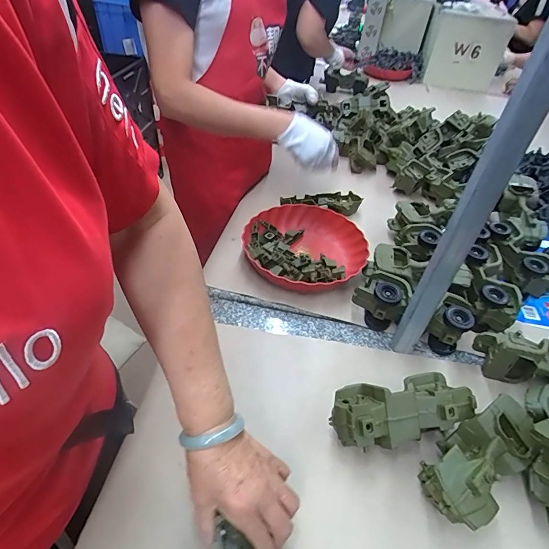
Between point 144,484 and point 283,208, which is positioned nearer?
point 144,484

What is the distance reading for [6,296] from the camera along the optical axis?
0.543 ft

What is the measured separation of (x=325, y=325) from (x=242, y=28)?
61.0cm

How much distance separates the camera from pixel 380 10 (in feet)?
6.53

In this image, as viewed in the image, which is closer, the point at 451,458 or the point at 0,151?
the point at 0,151

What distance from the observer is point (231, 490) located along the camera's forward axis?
1.154 feet

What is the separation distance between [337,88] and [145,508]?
1.67 metres

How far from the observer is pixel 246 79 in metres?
0.80

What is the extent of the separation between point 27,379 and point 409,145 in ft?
3.57

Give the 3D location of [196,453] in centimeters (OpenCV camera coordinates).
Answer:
(-7.5, 17.3, 36.2)

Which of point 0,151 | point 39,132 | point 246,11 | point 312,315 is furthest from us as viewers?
point 246,11

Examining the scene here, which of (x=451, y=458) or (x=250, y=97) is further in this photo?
(x=250, y=97)

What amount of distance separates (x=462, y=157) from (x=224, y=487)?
105.5 cm

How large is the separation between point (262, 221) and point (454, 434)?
51.9cm

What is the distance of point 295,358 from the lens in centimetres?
60.9

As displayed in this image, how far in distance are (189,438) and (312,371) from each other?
26.3cm

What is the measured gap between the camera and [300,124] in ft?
2.31

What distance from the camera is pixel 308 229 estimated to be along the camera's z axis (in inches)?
33.36

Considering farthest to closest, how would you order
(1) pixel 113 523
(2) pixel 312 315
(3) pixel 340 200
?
(3) pixel 340 200, (2) pixel 312 315, (1) pixel 113 523

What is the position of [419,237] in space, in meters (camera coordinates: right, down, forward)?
(0.290, -0.074, 0.748)

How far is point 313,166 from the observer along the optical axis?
74.4 cm

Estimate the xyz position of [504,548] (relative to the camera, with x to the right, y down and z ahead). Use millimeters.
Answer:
(271, 323, 442)

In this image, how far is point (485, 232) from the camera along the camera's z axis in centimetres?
76.6
